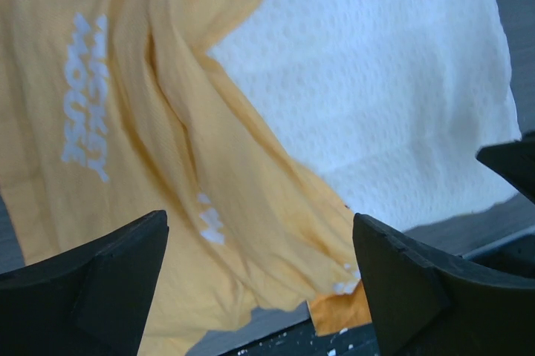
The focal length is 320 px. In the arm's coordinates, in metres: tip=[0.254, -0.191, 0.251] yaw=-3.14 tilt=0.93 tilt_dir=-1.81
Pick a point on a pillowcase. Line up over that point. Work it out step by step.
Pillowcase: pixel (173, 164)
Going straight down, the gripper lands at: (211, 203)
Gap right in the picture ~ -0.033 m
Gap up in the picture ~ 0.034 m
Picture right, in the arm's axes = (cos(yaw), sin(yaw)) = (cos(-3.14), sin(-3.14)) = (-1.000, -0.002)
Picture up, in the arm's axes = (-sin(yaw), cos(yaw)) = (0.002, -1.000)
Move = gap right * picture right + gap up * picture up = -0.033 * (-1.000, -0.002) + 0.034 * (0.002, -1.000) = (0.033, -0.034) m
Goal = tip + move = (0.254, -0.191) + (0.033, -0.034) = (0.287, -0.225) m
Length of the move = sqrt(0.033**2 + (-0.034)**2) = 0.047 m
Lined up already (within 0.02 m)? 0.047 >= 0.02, so no
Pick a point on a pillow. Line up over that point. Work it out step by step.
Pillow: pixel (380, 97)
Going straight down, the gripper lands at: (211, 203)
Gap right in the picture ~ 0.177 m
Gap up in the picture ~ 0.109 m
Picture right, in the arm's axes = (cos(yaw), sin(yaw)) = (cos(-3.14), sin(-3.14)) = (-1.000, -0.002)
Picture up, in the arm's axes = (-sin(yaw), cos(yaw)) = (0.002, -1.000)
Move = gap right * picture right + gap up * picture up = 0.177 * (-1.000, -0.002) + 0.109 * (0.002, -1.000) = (-0.177, -0.109) m
Goal = tip + move = (0.254, -0.191) + (-0.177, -0.109) = (0.077, -0.300) m
Length of the move = sqrt((-0.177)**2 + (-0.109)**2) = 0.208 m
Lined up already (within 0.02 m)? 0.208 >= 0.02, so no
